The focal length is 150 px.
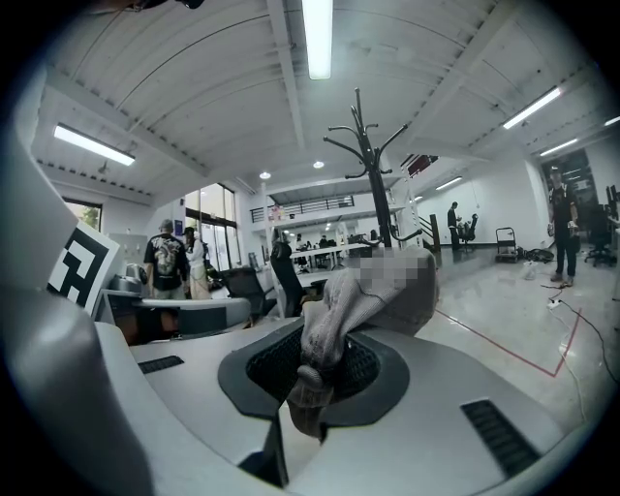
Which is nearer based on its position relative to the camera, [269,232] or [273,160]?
[269,232]

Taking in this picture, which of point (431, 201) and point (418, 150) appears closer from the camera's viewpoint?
point (418, 150)

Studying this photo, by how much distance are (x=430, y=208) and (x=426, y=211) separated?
173mm

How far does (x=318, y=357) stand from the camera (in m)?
0.08

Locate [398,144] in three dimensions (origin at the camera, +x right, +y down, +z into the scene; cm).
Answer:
(150.7, -183.5, 209.8)

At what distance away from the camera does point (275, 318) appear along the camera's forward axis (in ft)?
6.95

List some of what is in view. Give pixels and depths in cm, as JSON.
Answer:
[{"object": "cap", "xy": [335, 316], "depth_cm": 8.7}]

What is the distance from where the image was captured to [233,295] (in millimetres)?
1582

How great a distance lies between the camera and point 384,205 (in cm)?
54.8

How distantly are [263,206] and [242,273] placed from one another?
83.4 cm

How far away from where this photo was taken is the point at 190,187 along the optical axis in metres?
2.30

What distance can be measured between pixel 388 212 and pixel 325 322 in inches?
22.82

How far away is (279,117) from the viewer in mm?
1523

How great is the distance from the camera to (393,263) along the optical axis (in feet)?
0.32

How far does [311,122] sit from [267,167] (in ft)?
3.33

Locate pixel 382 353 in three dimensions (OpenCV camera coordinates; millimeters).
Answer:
(34, 54, 61)

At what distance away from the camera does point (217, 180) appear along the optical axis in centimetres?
231.1

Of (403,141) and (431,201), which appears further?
(431,201)
